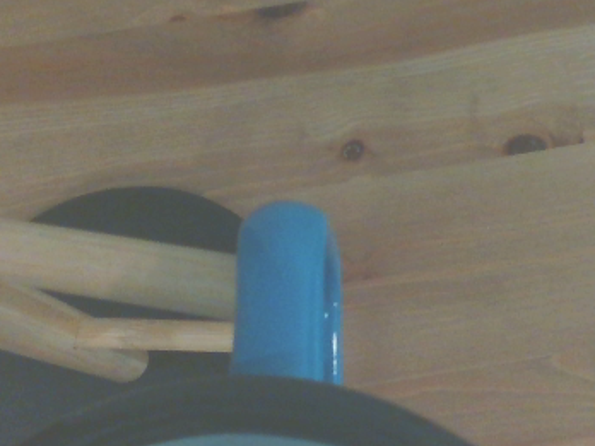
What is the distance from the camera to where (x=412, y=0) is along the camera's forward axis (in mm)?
492

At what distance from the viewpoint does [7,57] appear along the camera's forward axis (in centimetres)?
49.8

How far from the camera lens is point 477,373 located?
1.484 feet

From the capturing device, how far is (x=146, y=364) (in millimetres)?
444

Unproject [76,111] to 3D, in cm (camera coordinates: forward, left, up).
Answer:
(49.0, 10.3, 5.2)

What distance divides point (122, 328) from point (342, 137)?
18.3cm

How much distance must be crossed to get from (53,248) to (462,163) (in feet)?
1.059

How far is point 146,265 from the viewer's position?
0.174m

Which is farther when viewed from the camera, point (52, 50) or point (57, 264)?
point (52, 50)

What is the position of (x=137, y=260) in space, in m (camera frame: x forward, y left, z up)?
(0.174, 0.026, -0.006)

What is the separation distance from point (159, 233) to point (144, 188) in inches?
0.86

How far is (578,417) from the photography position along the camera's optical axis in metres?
0.445

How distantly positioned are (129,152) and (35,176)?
4.4 cm

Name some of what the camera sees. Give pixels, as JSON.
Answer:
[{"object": "handle", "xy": [286, 291]}]

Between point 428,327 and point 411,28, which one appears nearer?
point 428,327

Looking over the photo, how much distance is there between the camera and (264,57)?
19.31 inches

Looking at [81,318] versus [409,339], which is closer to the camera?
[81,318]

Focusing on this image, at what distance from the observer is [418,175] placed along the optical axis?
47.3 cm
